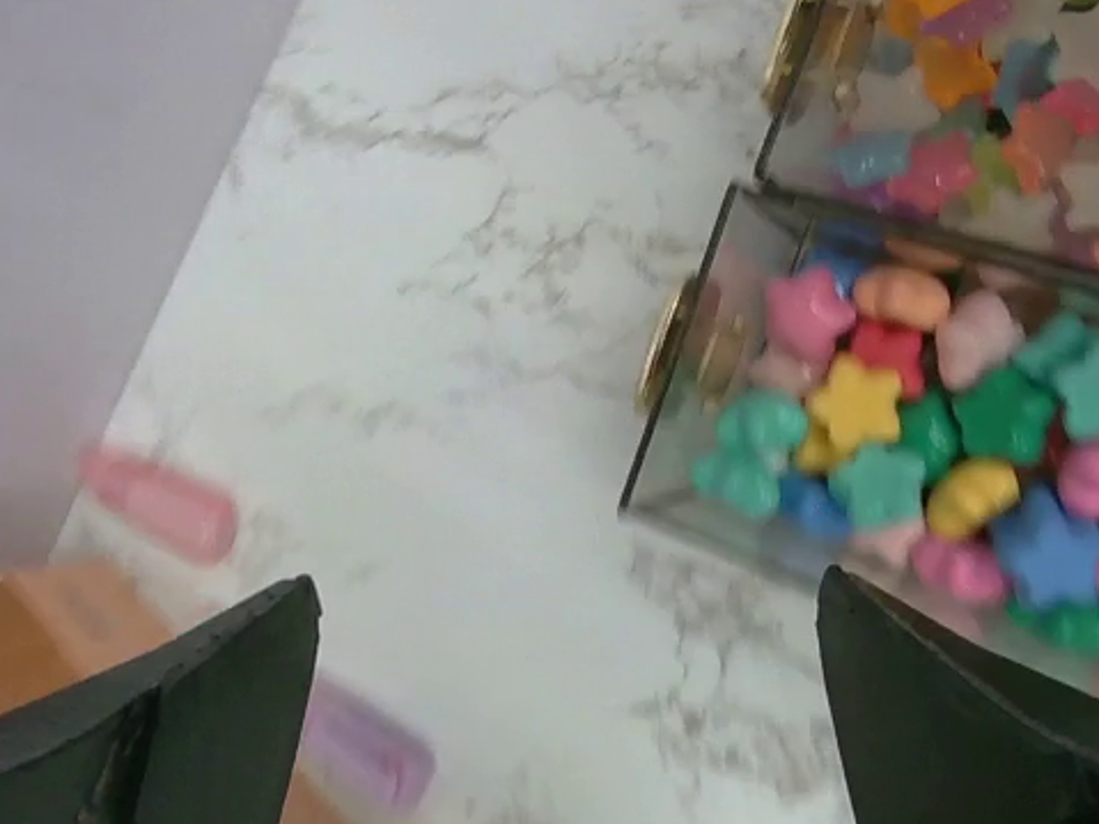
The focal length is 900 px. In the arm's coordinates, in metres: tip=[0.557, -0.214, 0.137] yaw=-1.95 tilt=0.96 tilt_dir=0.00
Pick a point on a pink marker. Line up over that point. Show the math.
Pink marker: at (161, 501)
Where the gripper would land: (742, 549)
Gap right in the picture ~ -0.238 m
Gap up in the picture ~ 0.009 m
Picture right, in the arm's axes = (cos(yaw), sin(yaw)) = (cos(-1.95), sin(-1.95)) = (-0.370, -0.929)
Picture up, in the arm's axes = (-sin(yaw), cos(yaw)) = (0.929, -0.370)
Move = gap right * picture right + gap up * picture up = -0.238 * (-0.370, -0.929) + 0.009 * (0.929, -0.370) = (0.096, 0.218) m
Target = tip + move = (0.557, -0.214) + (0.096, 0.218) = (0.653, 0.004) m
Length of the move = sqrt(0.096**2 + 0.218**2) = 0.238 m
Lined up before moving (within 0.02 m)? 0.238 >= 0.02, so no
